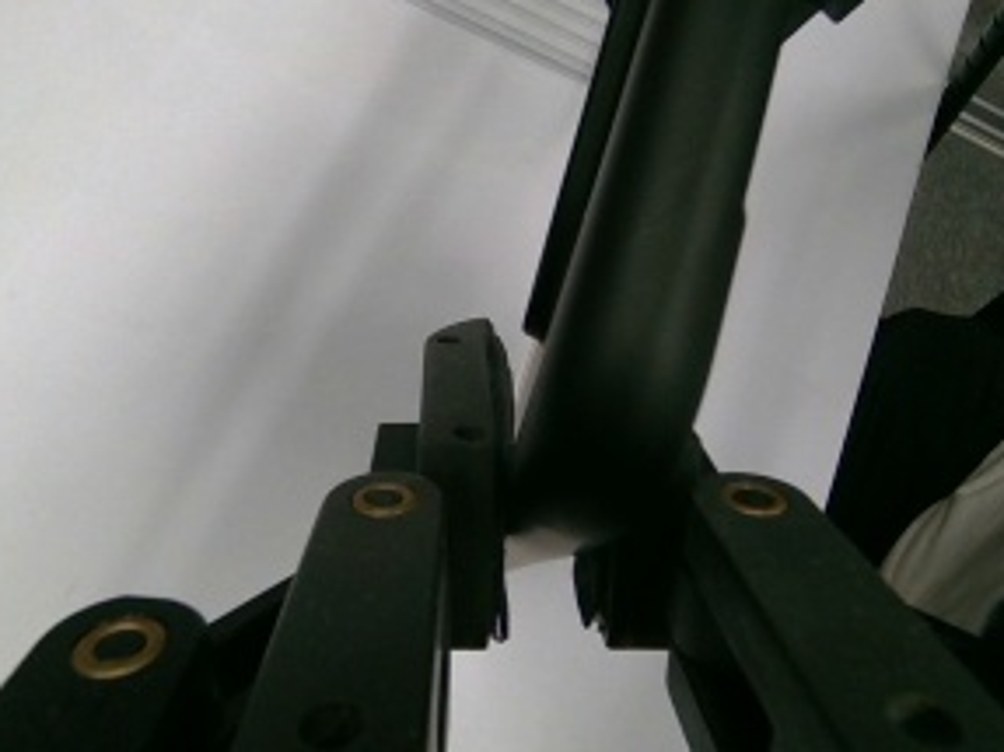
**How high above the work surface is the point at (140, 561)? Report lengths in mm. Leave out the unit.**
0

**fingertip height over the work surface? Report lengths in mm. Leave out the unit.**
125

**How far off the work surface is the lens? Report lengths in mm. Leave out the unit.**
232

